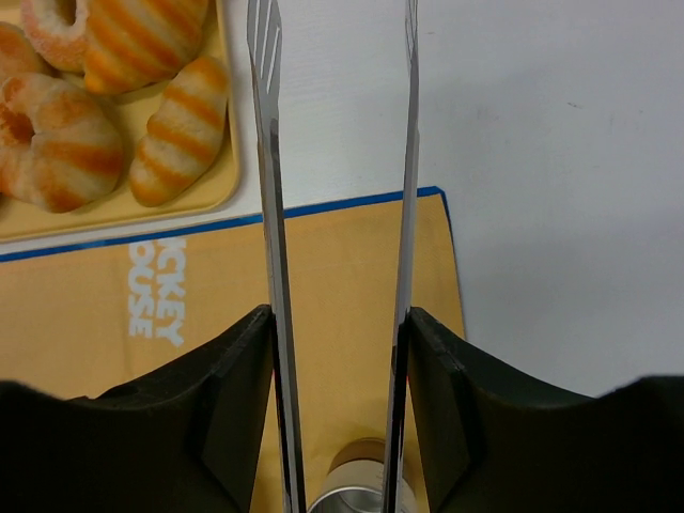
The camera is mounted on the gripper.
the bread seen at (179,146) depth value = 0.320 m.
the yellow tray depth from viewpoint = 0.387 m.
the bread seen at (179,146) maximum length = 0.127 m.
